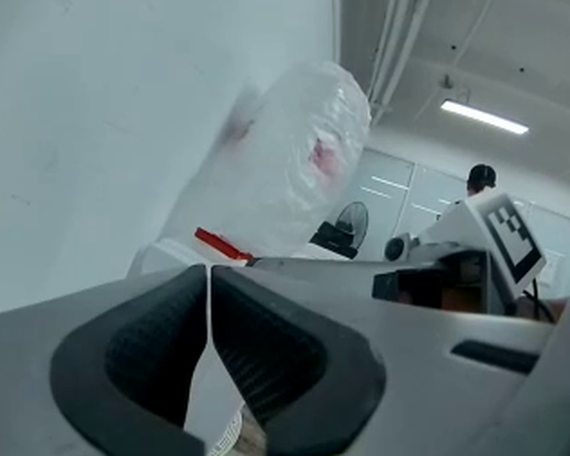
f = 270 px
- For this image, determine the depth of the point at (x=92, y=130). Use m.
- About 0.254 m
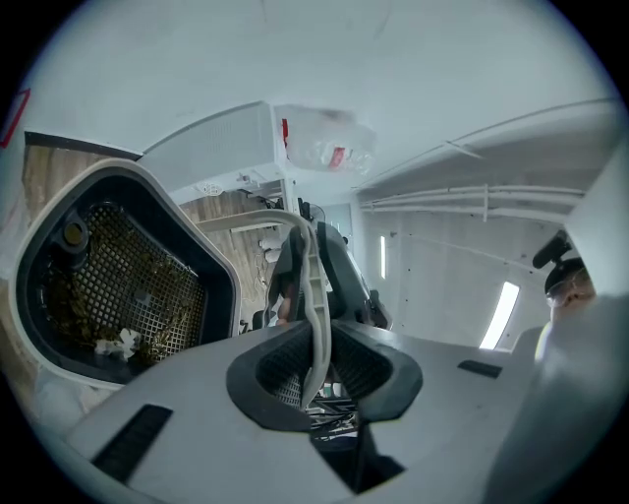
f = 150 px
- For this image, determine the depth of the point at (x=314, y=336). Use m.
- About 0.096 m
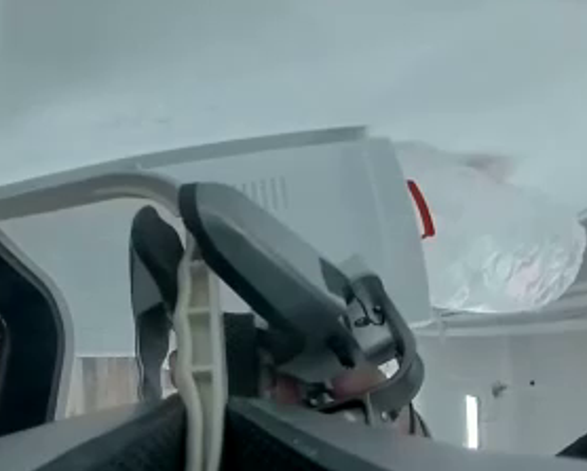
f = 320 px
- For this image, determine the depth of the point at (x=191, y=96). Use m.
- About 0.351 m
